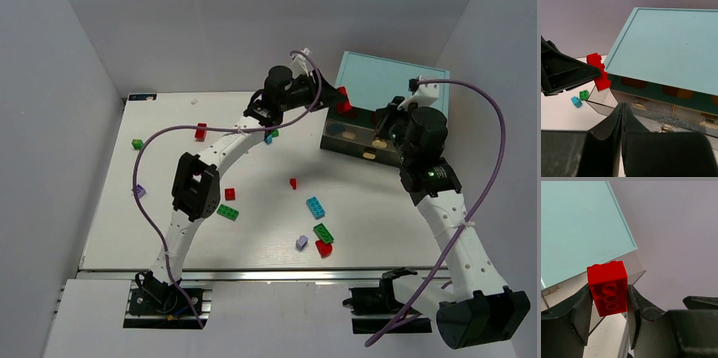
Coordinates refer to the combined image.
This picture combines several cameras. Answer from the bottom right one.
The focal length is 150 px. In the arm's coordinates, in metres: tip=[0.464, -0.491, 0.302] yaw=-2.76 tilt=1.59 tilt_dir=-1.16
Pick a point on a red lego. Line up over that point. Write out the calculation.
Red lego: at (607, 286)
Spot straight below the gripper: (578, 300)
Gap right in the image ≈ -0.017 m, after correcting for the viewing angle (in raw pixels, the point is right of the landing spot)
Gap up in the image ≈ -0.014 m, after correcting for the viewing angle (in raw pixels, the point is above the landing spot)
Image right, in the arm's axes = (cos(yaw), sin(yaw)) = (cos(-2.76), sin(-2.76)) = (-0.928, -0.372)
Image up, in the arm's axes = (-sin(yaw), cos(yaw)) = (0.372, -0.928)
Move = gap right × image right + gap up × image up = -0.017 × (-0.928, -0.372) + (-0.014) × (0.372, -0.928) = (0.011, 0.019) m
Goal = tip + move = (0.464, -0.491) + (0.011, 0.019) = (0.475, -0.472) m
Distance to move = √(0.011² + 0.019²) = 0.022 m
Lined up before the move (within 0.02 m)? 0.022 ≥ 0.02, so no
